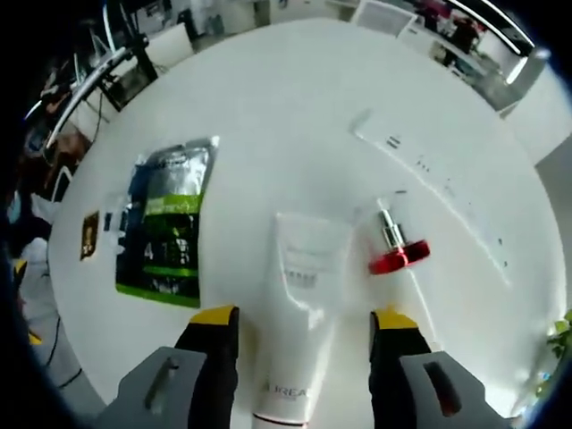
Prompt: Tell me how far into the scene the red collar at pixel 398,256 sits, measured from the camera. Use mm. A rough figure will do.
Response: 104

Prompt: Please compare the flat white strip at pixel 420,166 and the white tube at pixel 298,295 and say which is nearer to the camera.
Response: white tube

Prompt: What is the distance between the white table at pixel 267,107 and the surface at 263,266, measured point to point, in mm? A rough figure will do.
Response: 169

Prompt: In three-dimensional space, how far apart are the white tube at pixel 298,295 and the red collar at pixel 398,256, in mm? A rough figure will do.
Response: 72

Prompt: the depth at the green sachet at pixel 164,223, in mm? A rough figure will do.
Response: 140

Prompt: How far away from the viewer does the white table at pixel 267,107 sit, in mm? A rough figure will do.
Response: 183

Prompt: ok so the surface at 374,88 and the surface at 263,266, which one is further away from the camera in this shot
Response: surface at 374,88

